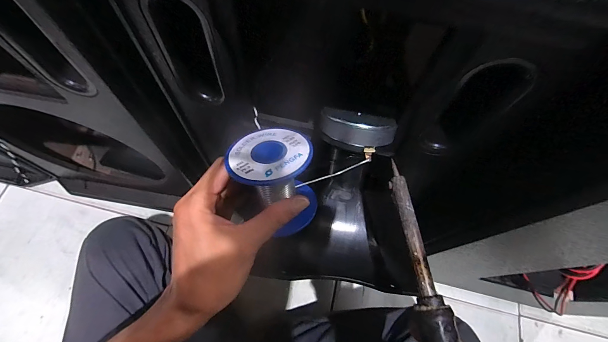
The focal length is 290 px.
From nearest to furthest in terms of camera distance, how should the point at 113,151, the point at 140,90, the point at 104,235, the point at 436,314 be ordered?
the point at 436,314 → the point at 140,90 → the point at 104,235 → the point at 113,151

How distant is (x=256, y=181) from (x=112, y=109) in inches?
10.18

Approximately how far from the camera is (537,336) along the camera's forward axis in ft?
1.98

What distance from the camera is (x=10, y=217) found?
642 mm

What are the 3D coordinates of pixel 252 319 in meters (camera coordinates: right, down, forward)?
(-0.095, 0.275, 0.535)

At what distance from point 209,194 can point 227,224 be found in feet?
0.09

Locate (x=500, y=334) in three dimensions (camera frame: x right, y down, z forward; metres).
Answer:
(0.410, 0.342, 0.602)

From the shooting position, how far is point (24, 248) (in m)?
0.62

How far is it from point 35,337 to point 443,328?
746 millimetres

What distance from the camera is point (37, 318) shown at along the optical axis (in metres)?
0.57

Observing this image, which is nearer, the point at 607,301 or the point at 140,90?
the point at 140,90

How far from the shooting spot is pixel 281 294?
61.3cm

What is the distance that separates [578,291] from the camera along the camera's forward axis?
0.45 m

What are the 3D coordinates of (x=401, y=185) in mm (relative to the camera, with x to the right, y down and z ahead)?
(81, 12, 240)

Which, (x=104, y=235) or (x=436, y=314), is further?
(x=104, y=235)

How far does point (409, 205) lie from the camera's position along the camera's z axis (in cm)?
23.4

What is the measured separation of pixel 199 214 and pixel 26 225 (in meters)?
0.69

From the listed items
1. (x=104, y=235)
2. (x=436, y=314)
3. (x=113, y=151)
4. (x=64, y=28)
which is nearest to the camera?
(x=436, y=314)

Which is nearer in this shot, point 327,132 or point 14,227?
point 327,132

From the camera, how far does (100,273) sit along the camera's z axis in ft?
1.31

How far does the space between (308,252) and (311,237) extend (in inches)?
0.65

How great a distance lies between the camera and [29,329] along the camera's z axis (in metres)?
0.56

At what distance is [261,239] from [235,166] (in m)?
0.06
